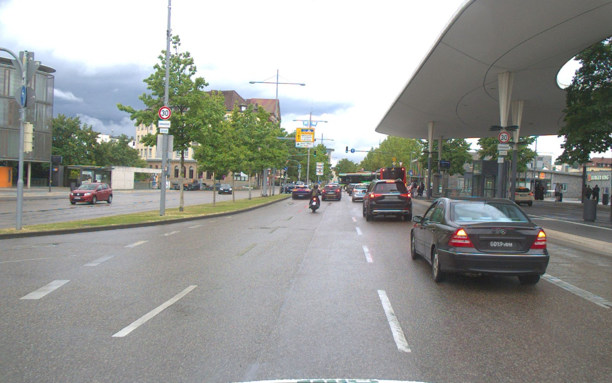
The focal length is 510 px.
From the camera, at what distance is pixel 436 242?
25.3 feet

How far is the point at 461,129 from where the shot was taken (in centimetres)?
5424

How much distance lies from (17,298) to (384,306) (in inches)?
201

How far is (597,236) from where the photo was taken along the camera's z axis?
1505 cm

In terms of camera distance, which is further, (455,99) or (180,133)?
(455,99)

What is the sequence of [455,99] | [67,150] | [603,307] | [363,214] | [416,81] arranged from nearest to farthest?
[603,307] < [363,214] < [416,81] < [455,99] < [67,150]

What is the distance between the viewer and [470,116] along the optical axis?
144 ft

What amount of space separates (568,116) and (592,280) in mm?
17205

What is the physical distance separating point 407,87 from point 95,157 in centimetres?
5690

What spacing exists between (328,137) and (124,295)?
45876 millimetres

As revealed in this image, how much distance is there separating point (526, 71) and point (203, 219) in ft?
59.7

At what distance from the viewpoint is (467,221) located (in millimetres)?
7872

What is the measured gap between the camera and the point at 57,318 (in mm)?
6067

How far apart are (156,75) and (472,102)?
22617 millimetres

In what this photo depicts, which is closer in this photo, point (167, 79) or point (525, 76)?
point (167, 79)

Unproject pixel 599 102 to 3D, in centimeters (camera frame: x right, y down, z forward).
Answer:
(1237, -349, 2208)

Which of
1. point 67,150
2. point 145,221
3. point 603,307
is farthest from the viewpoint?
point 67,150

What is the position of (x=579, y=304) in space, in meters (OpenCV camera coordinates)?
(3.74, 1.53, 7.17)

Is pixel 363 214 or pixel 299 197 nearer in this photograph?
pixel 363 214

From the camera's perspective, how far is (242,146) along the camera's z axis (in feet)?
127

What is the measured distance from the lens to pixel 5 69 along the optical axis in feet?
187

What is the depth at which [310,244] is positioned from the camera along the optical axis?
14.4 meters

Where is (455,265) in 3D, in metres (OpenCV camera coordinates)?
(2.16, 1.09, 7.67)
